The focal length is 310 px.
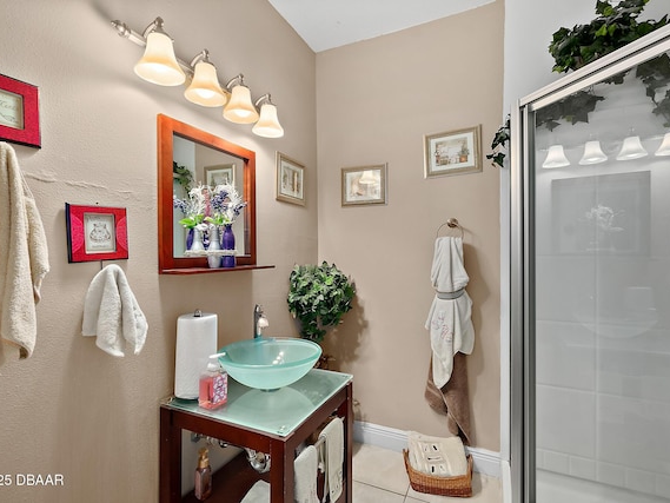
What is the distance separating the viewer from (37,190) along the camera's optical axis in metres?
0.87

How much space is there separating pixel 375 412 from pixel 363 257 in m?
1.04

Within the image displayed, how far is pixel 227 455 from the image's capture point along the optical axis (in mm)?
1507

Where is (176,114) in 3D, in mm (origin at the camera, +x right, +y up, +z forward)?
(-625, 540, 1245)

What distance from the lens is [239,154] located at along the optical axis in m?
1.52

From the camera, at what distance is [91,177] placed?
984 millimetres

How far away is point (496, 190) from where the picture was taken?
5.64ft

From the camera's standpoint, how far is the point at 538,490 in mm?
1255

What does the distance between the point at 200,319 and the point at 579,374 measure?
5.09 feet

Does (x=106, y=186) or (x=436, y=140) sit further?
(x=436, y=140)

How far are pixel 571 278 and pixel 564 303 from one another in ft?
0.36

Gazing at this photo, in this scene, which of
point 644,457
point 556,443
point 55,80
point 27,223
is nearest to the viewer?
point 27,223

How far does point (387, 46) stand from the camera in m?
2.01

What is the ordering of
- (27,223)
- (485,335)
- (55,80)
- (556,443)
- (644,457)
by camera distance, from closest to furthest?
(27,223) → (55,80) → (644,457) → (556,443) → (485,335)

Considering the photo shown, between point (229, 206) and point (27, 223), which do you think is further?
point (229, 206)

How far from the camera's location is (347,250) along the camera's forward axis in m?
2.13

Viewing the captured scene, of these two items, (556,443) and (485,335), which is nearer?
(556,443)

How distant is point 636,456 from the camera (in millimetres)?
1095

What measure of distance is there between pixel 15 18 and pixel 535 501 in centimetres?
237

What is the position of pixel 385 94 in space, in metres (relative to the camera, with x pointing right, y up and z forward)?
(0.34, 1.03, 2.02)

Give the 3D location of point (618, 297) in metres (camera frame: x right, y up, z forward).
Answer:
(1.07, -0.17, 1.13)

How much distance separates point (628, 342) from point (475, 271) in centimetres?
75

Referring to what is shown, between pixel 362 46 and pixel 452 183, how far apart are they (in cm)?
114
